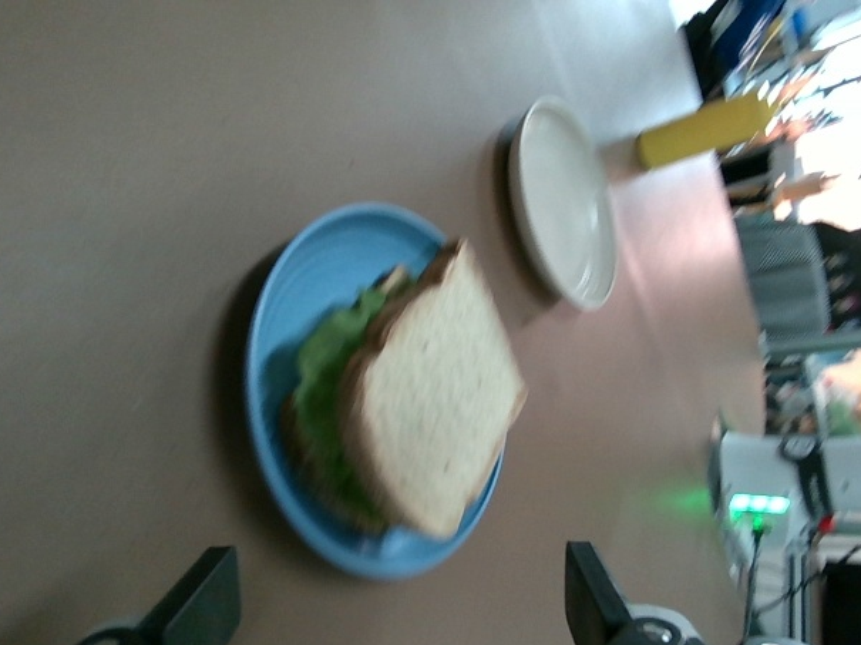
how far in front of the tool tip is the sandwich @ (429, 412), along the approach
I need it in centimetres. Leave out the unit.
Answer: 9.9
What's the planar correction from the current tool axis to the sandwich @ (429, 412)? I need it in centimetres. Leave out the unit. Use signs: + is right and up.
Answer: [0.5, 2.3]
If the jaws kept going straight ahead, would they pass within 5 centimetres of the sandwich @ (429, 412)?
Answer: Yes.
